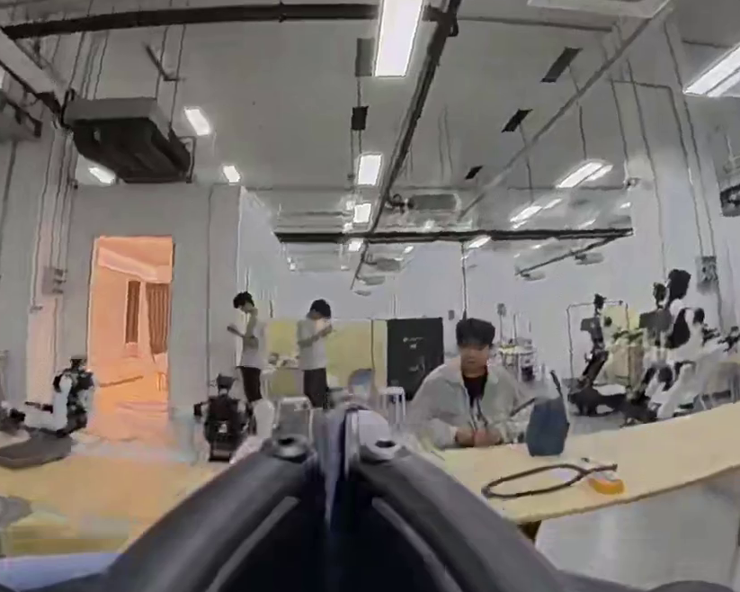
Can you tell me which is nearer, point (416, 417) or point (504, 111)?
point (416, 417)

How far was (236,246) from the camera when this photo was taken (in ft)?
20.41

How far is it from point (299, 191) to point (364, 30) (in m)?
4.59

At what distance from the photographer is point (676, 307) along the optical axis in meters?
3.68

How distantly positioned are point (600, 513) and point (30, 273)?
6058 millimetres

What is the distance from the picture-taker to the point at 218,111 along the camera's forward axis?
333.50 inches

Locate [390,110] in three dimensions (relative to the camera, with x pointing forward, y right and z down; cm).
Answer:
(876.2, 40.3, -331.6)

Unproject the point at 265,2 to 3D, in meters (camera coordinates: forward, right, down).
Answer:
(5.382, -1.248, -3.525)

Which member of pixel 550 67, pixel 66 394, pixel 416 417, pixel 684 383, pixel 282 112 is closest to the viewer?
pixel 416 417

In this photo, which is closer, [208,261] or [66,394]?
[66,394]

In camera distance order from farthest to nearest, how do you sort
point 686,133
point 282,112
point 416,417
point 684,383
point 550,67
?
point 282,112 → point 550,67 → point 686,133 → point 684,383 → point 416,417

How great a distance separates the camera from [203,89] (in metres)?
7.68

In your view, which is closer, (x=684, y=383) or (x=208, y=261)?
(x=684, y=383)

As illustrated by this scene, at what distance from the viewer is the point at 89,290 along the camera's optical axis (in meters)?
5.88

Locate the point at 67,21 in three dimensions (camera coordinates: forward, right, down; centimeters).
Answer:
(328.5, -251.1, -218.1)

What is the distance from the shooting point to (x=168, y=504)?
4.364 feet

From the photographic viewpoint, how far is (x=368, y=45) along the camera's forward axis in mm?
6671

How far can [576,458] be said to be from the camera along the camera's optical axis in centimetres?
172.1

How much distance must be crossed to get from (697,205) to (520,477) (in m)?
5.82

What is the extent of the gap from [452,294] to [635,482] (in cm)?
827.2

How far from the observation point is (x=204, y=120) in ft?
28.51

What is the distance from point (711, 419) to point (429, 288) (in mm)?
7599

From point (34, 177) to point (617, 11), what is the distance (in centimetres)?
635.1
